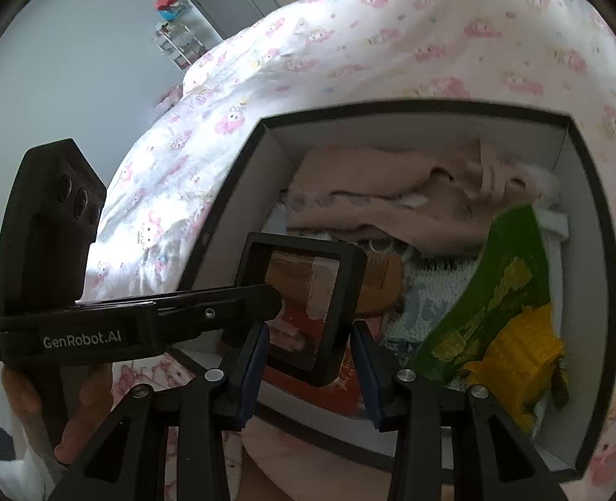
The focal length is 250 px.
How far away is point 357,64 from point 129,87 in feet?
7.359

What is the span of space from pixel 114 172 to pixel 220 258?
2.237 m

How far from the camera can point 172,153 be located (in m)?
0.567

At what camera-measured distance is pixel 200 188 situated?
1.381 ft

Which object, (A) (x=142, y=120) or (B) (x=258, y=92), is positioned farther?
(A) (x=142, y=120)

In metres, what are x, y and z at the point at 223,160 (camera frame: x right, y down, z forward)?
(-0.150, -0.163, 0.419)

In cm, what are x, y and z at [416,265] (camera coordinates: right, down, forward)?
(8.0, 1.0, 17.5)

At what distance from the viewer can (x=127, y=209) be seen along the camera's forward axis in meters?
0.540

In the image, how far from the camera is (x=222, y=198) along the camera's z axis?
0.706 ft

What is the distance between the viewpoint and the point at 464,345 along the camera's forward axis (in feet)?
0.387

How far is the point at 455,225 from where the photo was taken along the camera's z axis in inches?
6.04

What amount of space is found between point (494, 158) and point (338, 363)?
177 millimetres

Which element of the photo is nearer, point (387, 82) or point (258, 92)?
point (387, 82)

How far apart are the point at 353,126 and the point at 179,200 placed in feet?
1.170

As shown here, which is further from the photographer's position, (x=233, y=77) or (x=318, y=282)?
(x=233, y=77)

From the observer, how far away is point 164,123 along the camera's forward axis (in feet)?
1.983

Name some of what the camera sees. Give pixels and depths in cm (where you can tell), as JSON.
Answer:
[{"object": "blanket", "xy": [352, 52], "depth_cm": 43.8}, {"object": "box", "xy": [596, 267]}]

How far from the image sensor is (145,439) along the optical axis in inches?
1.72
